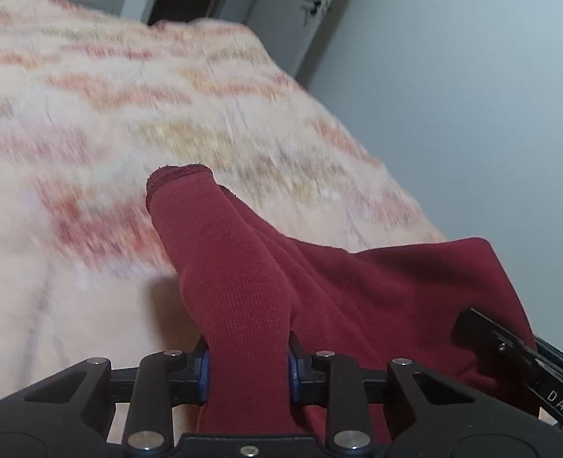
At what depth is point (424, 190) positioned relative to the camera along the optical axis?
1.676 m

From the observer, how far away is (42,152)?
32.3cm

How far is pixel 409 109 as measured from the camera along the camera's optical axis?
1758mm

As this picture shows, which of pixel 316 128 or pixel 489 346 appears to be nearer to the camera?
pixel 489 346

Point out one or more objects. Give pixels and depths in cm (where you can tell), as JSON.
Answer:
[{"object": "wall", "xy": [481, 95], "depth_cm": 137.7}, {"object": "dark red knit garment", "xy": [387, 288]}]

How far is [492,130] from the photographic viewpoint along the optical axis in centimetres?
133.9

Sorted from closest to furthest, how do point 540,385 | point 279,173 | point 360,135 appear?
point 540,385, point 279,173, point 360,135

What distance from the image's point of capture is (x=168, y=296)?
0.871 ft

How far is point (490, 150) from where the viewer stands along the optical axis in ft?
4.448

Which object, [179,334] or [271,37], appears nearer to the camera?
[179,334]

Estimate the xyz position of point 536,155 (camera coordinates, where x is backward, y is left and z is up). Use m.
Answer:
(-1.152, -1.061, 0.320)

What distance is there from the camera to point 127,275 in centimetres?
26.4

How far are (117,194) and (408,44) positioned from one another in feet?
6.436

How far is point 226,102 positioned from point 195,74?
162mm

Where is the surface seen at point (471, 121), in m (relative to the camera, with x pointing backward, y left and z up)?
(-1.435, -0.901, 0.515)

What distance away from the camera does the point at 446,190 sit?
1563 millimetres

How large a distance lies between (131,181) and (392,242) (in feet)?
1.144

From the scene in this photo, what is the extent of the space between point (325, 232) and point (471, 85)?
1.486 metres
